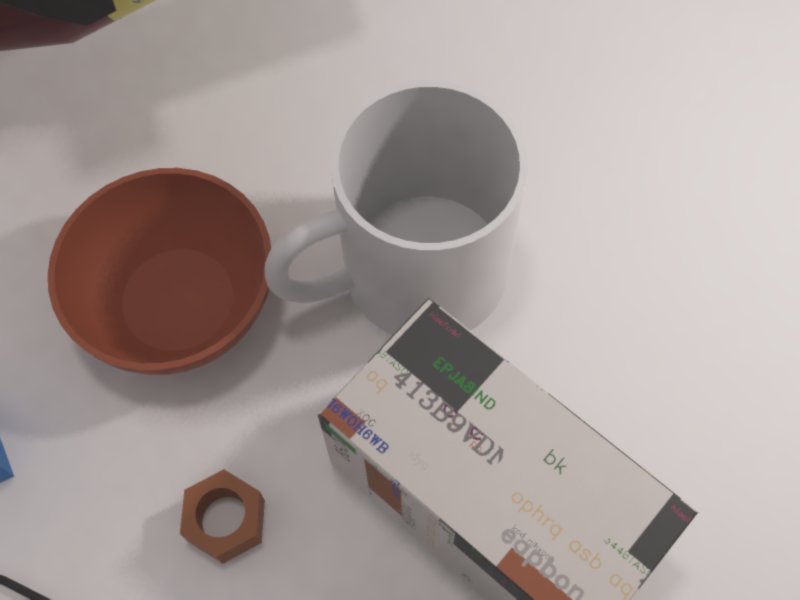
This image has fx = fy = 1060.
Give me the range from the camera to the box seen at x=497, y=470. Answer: 39.1 centimeters.
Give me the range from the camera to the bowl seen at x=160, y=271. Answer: 50.3 centimeters.
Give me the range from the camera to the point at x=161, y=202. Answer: 49.6 centimeters.
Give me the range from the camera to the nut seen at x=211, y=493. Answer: 45.1 centimeters.
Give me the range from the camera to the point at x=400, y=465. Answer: 39.2 centimeters.
